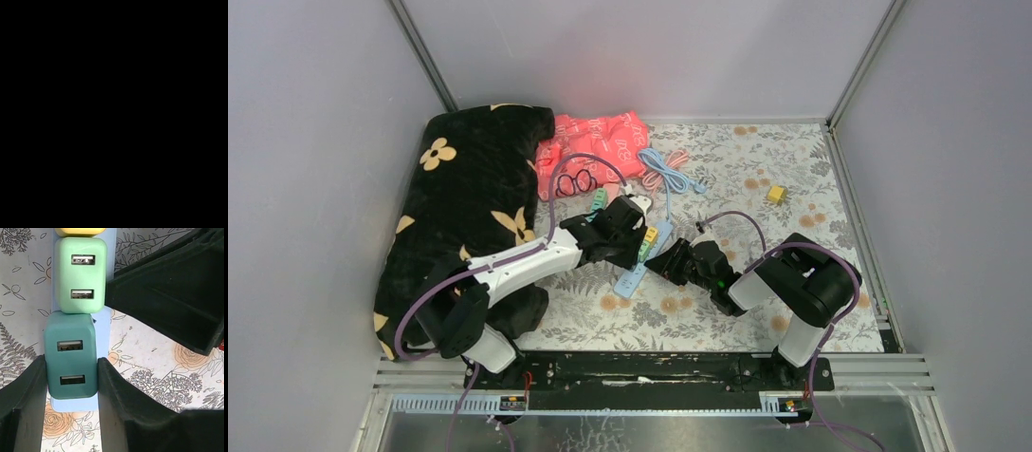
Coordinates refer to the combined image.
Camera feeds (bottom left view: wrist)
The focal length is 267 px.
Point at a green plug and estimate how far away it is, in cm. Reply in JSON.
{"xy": [80, 275], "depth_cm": 14.0}
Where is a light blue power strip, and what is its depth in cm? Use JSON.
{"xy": [103, 322], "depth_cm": 19.7}
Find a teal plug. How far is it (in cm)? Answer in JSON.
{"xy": [72, 363], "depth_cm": 13.0}
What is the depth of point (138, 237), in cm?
21.0
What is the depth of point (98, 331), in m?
0.197
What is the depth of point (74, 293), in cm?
14.2
